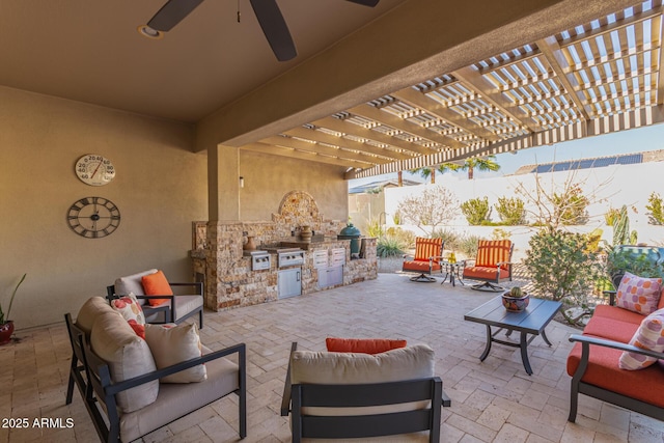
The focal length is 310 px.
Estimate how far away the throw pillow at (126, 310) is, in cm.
249.2
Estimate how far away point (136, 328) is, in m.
1.997
